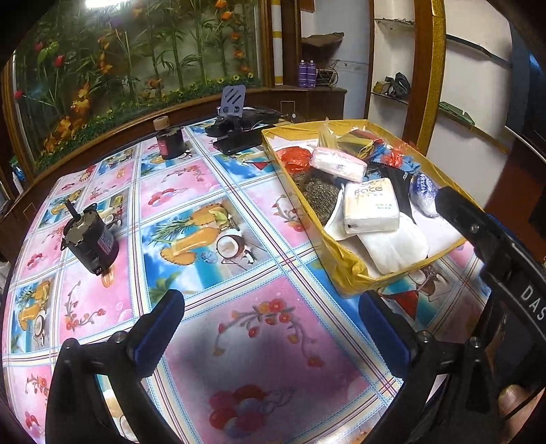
<question>Roughly how far is the spot at x=311, y=391 from the spot at x=432, y=185 in the actual scene? In cm, please.</question>
<answer>28.5 cm</answer>
<question>Does the gap between the lens and the spot at x=358, y=186 exceed 29 cm?</question>
<answer>no</answer>
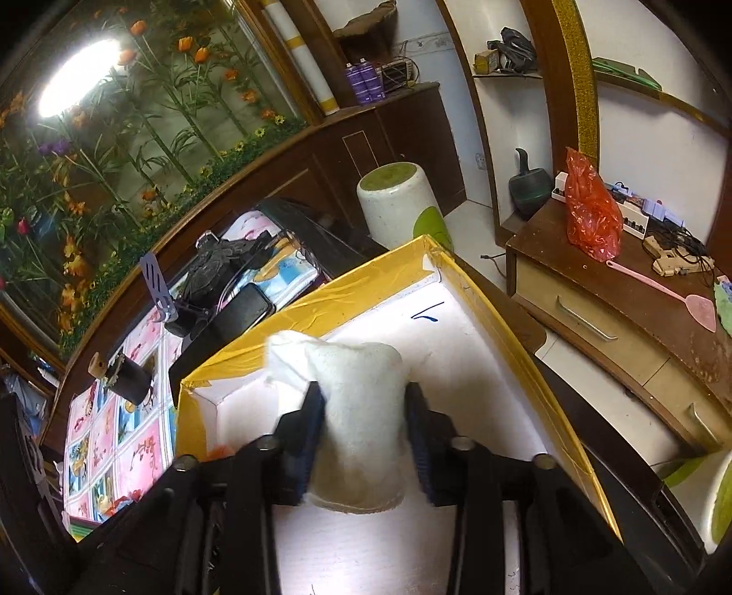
<question>Roughly how far is the spot at x=498, y=401 from the spot at x=306, y=97 in the actual scene? In cm, please.</question>
<answer>132.1 cm</answer>
<question>Does the gap between the lens and the spot at x=563, y=390 exceed 6 cm?</question>
<answer>yes</answer>
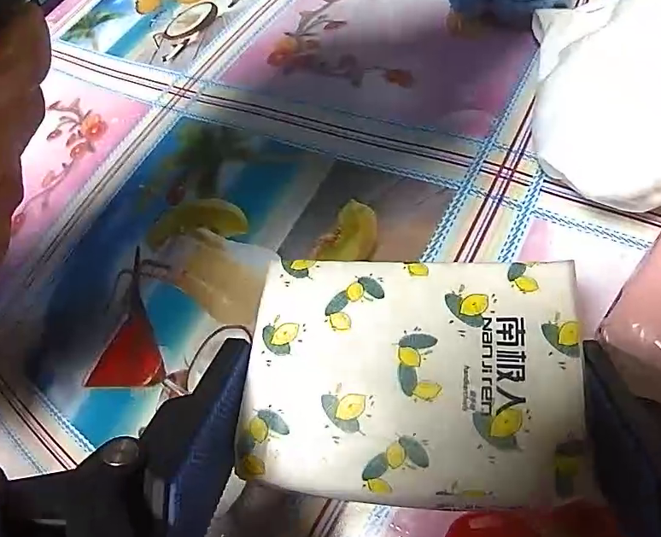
<question>Roughly how far is the spot at x=406, y=314 from the spot at x=299, y=282 in the actual scene? In cm, please.</question>
<answer>2.6 cm</answer>
<question>Does the gap between the lens and the spot at x=95, y=344 exceed 20 cm?</question>
<answer>no</answer>
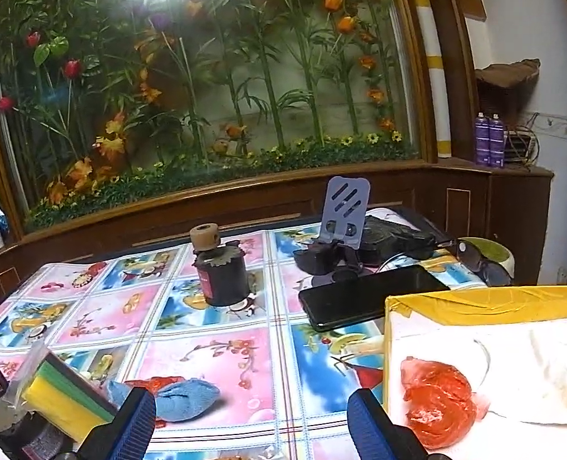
<question>Roughly how far is the spot at x=346, y=262 from the spot at x=48, y=327 in the actual scene? In cm, please.</question>
<answer>43.0 cm</answer>
<question>Does the gap between the lens and the spot at x=48, y=327 exceed 20 cm?</question>
<answer>yes</answer>
